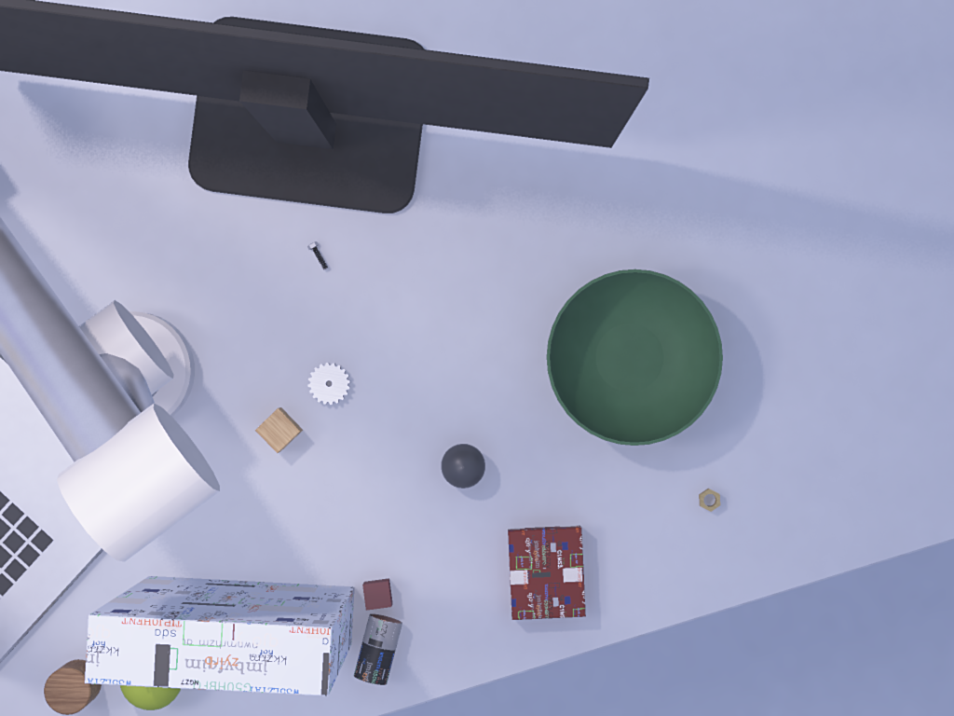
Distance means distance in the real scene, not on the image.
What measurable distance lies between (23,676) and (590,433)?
1.960 feet

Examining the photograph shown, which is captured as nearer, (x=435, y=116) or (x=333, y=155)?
(x=435, y=116)

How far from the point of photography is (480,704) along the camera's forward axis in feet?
7.858

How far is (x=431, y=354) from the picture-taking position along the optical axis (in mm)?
1737

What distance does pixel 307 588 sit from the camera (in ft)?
5.583

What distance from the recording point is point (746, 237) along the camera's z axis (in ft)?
5.700

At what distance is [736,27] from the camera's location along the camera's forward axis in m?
1.738

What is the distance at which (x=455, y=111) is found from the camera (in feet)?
5.088

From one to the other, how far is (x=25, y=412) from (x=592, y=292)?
1.828 feet

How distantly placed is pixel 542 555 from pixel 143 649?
419 millimetres

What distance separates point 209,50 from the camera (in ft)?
4.554

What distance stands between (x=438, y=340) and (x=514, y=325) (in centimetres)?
7.5

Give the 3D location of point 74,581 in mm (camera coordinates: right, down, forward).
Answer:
(-389, 216, 1732)

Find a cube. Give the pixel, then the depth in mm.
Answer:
(279, 430), 1706 mm

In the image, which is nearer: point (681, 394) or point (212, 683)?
point (212, 683)

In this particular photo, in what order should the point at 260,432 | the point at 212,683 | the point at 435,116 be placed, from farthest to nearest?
the point at 260,432 > the point at 435,116 > the point at 212,683

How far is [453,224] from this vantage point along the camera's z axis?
1737 millimetres

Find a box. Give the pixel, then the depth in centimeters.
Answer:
[546, 572], 171.0 centimeters

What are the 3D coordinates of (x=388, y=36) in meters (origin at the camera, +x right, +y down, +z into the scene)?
(-0.085, -0.310, 1.729)
